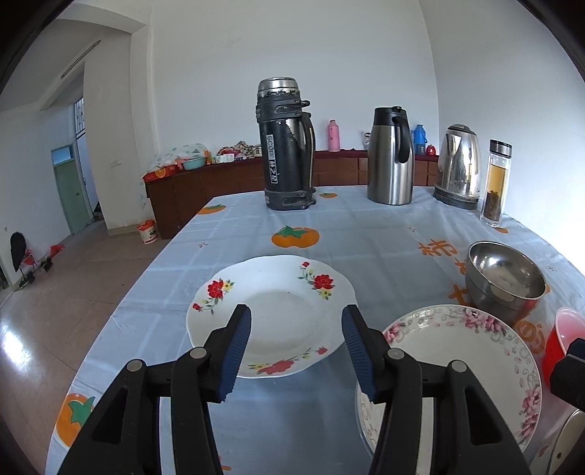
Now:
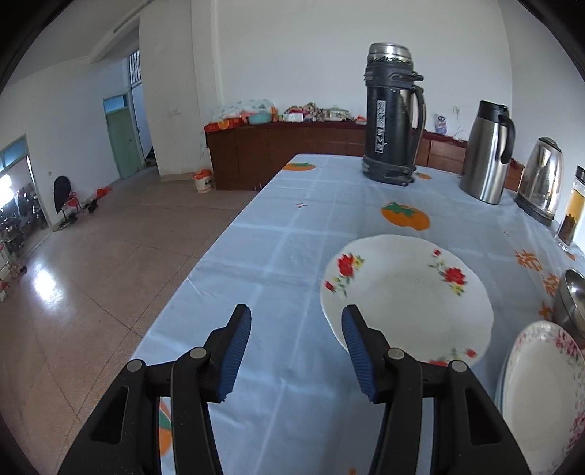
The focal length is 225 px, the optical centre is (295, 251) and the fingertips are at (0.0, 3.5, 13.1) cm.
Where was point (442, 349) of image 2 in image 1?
[300, 350]
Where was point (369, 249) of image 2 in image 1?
[239, 273]
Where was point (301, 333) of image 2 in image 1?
[181, 347]
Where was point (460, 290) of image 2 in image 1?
[327, 294]
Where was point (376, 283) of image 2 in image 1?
[245, 300]
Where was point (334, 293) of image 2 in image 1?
[201, 312]
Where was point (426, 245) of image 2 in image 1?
[296, 260]
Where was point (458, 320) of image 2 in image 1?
[324, 322]
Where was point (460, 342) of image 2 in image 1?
[319, 342]
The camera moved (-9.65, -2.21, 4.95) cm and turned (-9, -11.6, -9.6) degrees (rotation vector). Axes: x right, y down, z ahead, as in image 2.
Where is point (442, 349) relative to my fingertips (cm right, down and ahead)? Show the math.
Same point in image 1: (300, 350)
Lens distortion: too large to triangulate
Estimated depth ≈ 15.4 cm
Right of the camera ≈ 13.0 cm
Down from the camera ≈ 8.6 cm
Offset = (right, down, depth) - fingertips = (13.0, 8.6, 15.4) - (0.0, 3.5, 13.1) = (13.0, 5.1, 2.3) cm
Between the fingers? no
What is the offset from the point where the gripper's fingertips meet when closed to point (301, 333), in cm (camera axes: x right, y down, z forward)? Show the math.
Same point in image 1: (181, 347)
Lens distortion: too large to triangulate
Estimated depth ≈ 19.3 cm
Right of the camera ≈ 0.6 cm
Down from the camera ≈ 7.3 cm
Offset = (right, down, depth) - fingertips = (0.6, 7.3, 19.3) - (0.0, 3.5, 13.1) = (0.6, 3.8, 6.2) cm
Between the fingers? no
